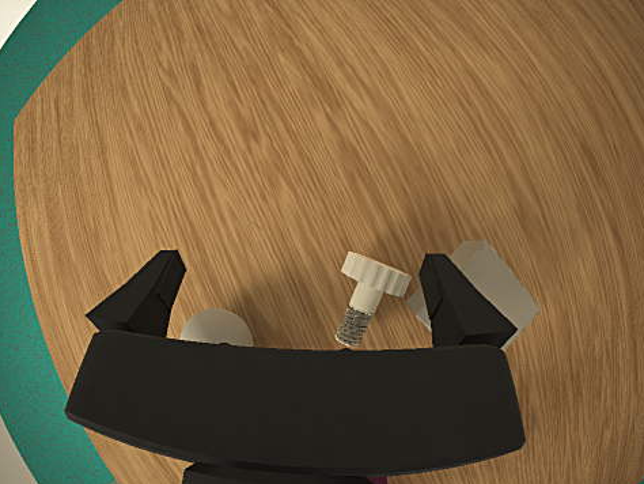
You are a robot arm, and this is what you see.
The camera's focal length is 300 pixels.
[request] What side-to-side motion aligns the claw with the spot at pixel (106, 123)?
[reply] Close to 19.9 cm left.
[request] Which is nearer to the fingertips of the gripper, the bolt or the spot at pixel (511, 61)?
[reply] It would be the bolt.
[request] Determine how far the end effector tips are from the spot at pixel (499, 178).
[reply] approx 14.6 cm
